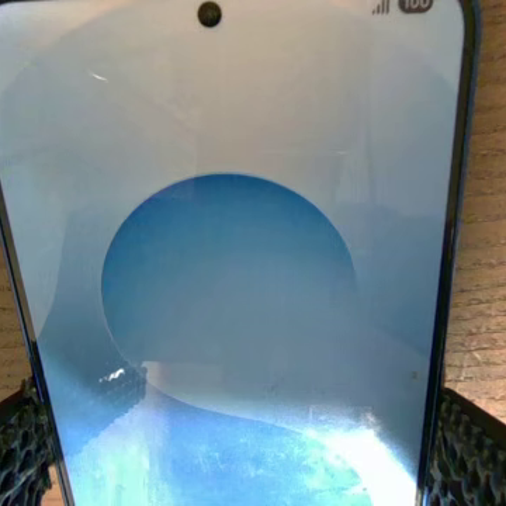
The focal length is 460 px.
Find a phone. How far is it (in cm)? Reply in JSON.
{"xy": [221, 138], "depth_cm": 6.9}
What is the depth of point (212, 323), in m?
0.080
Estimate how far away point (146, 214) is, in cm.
7.4
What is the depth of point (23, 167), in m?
0.072
